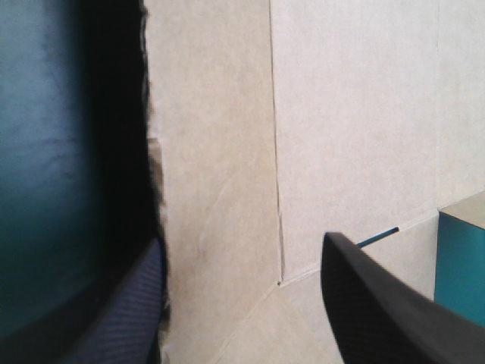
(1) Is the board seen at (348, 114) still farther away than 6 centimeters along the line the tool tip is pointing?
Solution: Yes.
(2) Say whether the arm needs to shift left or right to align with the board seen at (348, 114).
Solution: Right.
